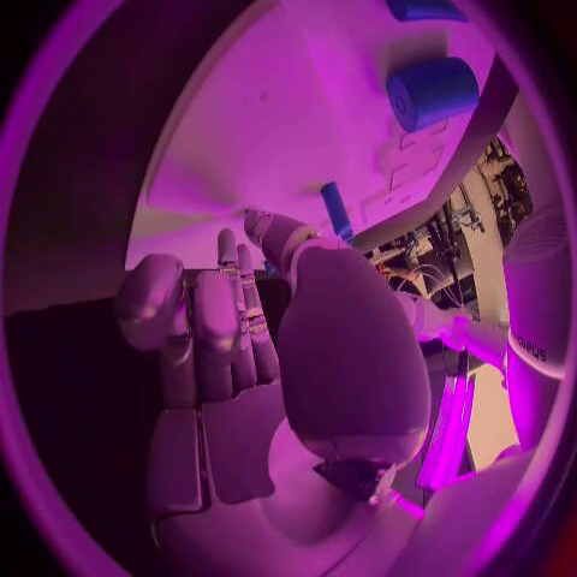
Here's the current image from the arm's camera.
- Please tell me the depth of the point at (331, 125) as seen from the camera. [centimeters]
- about 8.7cm
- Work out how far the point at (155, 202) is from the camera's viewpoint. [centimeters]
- about 8.5cm
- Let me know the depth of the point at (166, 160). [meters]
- about 0.064m
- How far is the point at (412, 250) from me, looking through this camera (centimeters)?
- about 121.2cm
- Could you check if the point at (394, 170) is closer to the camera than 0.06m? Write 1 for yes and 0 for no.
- 0
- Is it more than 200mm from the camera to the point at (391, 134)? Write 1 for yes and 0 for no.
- 0
